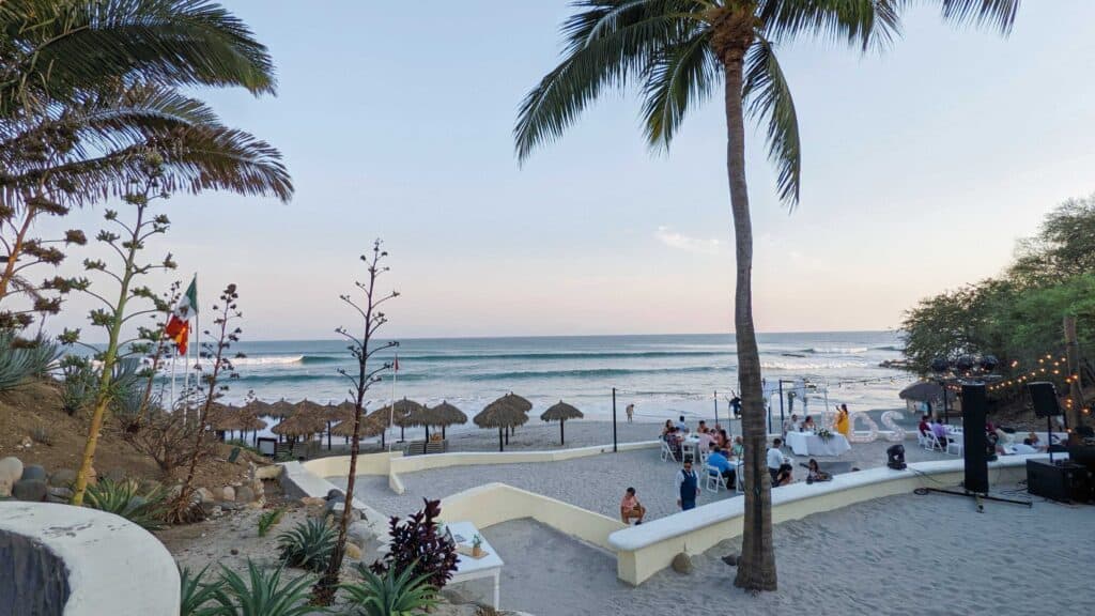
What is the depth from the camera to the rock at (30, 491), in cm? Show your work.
Edges: (12, 489), (47, 491)
Real size parallel to the image plane: about 33.9 cm
Size in the image = sqrt((47 - 12)^2 + (491 - 489)^2) = 35 px
Focal length: about 480 px
Depth = focal length * real size / size in the image = 480 * 33.9 / 35 = 464.9 cm
